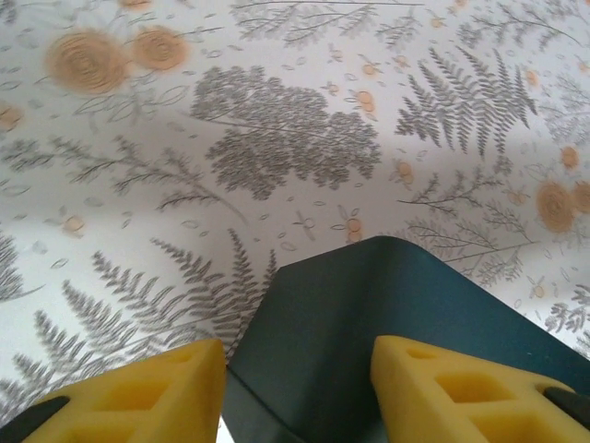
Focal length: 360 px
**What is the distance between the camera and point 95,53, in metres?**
Approximately 0.208 metres.

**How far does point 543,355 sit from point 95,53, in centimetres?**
Approximately 26.2 centimetres.

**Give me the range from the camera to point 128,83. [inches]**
Approximately 8.3 inches.

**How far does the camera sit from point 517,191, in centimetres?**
Approximately 29.7 centimetres.

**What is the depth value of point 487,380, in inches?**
Approximately 2.8 inches.

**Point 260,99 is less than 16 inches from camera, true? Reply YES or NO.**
YES.

